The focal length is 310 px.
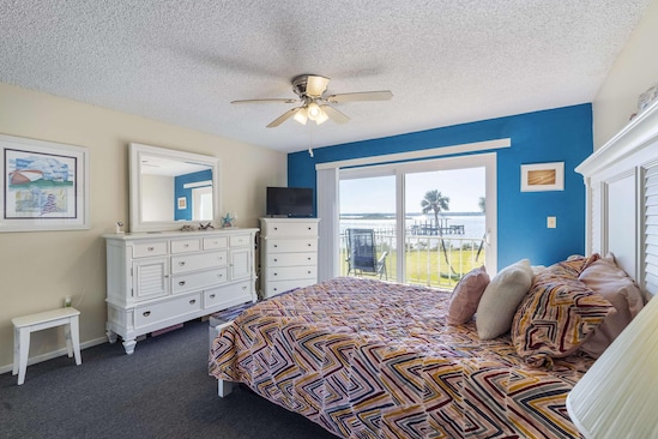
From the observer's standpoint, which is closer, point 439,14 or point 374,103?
point 439,14

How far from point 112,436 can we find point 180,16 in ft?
7.80

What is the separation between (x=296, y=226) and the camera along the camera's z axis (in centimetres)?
446

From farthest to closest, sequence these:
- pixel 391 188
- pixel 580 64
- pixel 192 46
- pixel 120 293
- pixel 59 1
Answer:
pixel 391 188, pixel 120 293, pixel 580 64, pixel 192 46, pixel 59 1

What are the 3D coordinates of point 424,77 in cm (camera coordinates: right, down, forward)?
(73, -109, 239)

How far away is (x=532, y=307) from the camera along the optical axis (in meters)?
1.49

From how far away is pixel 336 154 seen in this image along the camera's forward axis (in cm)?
465

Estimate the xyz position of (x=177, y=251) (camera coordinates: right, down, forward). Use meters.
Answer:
(-1.60, 0.33, 3.18)

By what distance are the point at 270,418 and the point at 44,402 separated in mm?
1561

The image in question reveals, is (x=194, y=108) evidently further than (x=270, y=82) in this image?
Yes

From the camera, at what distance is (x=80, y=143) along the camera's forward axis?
2813 millimetres

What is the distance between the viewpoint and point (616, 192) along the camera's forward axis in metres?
1.76

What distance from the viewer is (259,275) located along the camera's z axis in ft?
15.2

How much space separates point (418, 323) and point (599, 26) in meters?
1.98

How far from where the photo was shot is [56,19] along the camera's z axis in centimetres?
158

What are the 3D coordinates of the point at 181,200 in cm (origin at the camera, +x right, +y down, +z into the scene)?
(-180, -23, 366)

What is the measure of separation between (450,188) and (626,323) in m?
2.76

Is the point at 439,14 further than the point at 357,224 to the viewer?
No

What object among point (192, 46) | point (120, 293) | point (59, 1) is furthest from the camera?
point (120, 293)

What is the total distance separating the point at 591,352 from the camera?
4.51ft

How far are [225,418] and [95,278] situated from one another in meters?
2.07

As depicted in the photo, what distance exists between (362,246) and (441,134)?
6.36 ft

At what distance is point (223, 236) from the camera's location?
3660 millimetres
